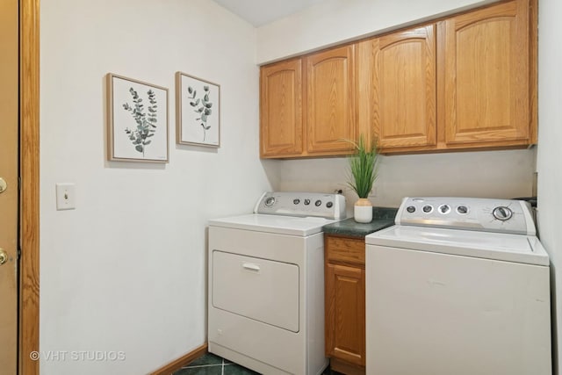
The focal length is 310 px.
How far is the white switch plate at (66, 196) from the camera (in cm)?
141.5
